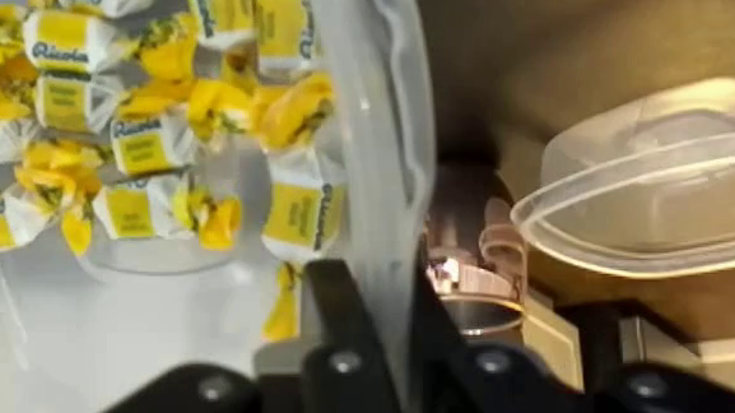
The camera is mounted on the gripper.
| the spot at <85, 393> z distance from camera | 24 cm |
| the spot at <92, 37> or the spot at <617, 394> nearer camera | the spot at <617, 394> |
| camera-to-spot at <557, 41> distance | 48 cm |
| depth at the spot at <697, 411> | 12 cm |
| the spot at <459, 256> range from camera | 59 cm |
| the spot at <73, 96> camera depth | 22 cm |
